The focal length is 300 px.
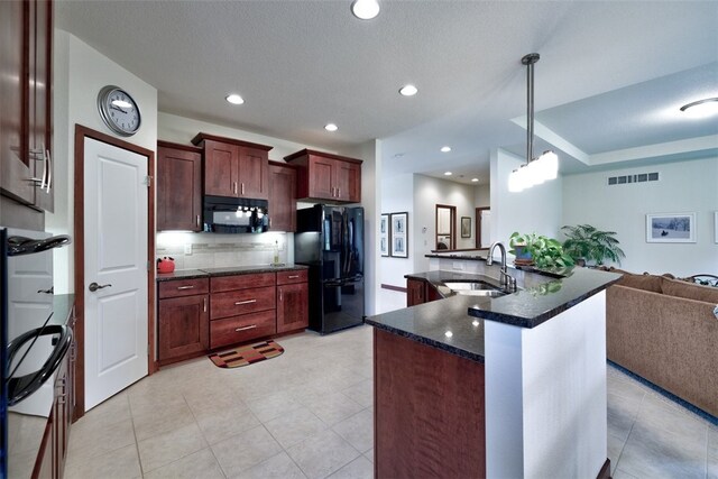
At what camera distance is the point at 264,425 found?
2.06 m

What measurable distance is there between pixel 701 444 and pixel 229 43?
13.4 feet

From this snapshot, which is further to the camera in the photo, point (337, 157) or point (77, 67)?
point (337, 157)

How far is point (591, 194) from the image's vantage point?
6754 mm

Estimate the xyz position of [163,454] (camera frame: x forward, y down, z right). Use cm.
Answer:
(178, 129, -117)

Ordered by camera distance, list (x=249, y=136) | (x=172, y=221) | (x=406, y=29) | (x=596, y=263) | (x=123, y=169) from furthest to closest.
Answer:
(x=596, y=263), (x=249, y=136), (x=172, y=221), (x=123, y=169), (x=406, y=29)

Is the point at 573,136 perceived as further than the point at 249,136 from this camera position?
Yes

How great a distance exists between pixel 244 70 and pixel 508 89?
7.92ft

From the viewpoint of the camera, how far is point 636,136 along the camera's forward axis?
4934 mm

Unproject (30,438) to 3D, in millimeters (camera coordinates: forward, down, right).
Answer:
(670, 446, -737)

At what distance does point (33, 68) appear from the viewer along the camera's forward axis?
0.85 meters

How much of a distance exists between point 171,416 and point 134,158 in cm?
211

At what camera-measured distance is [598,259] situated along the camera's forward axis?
20.8 ft

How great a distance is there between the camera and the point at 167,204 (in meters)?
3.16

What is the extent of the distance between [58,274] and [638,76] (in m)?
4.91

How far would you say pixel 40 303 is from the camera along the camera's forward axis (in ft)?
2.61

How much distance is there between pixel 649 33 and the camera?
2059 mm

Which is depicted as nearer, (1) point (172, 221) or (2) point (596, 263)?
(1) point (172, 221)

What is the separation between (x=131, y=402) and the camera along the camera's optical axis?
233 centimetres

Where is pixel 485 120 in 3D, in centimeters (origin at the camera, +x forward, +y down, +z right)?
(368, -147, 156)

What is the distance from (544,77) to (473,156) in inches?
113

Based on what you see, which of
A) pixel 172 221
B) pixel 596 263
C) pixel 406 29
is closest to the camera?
pixel 406 29

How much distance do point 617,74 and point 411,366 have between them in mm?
3106
